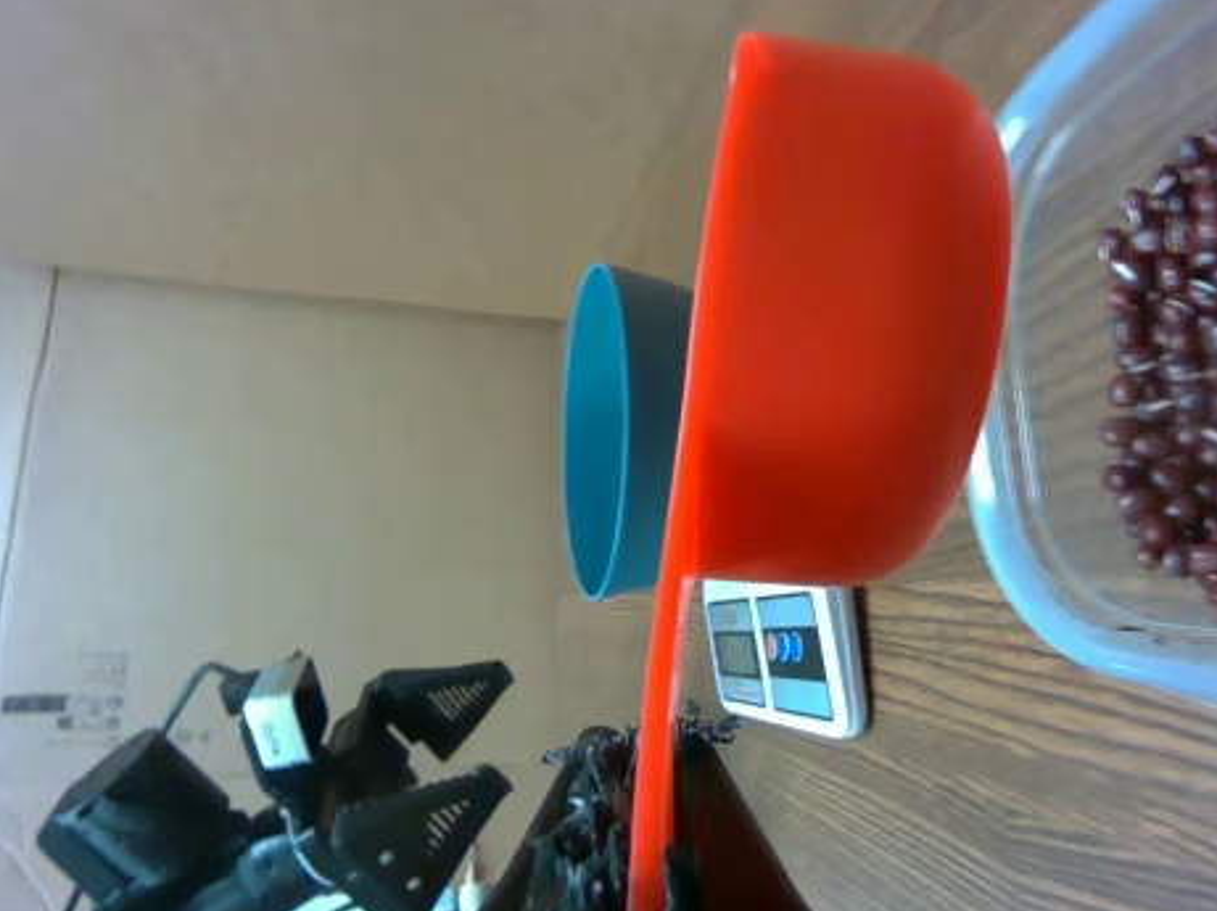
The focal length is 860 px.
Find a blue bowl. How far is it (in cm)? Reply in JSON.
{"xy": [629, 336], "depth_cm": 35.6}
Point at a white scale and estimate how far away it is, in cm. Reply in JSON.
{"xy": [782, 624], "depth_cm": 39.8}
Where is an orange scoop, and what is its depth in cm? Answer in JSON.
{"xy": [851, 275], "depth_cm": 9.4}
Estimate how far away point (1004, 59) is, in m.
0.288
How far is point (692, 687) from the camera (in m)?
0.591
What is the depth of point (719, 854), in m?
0.066
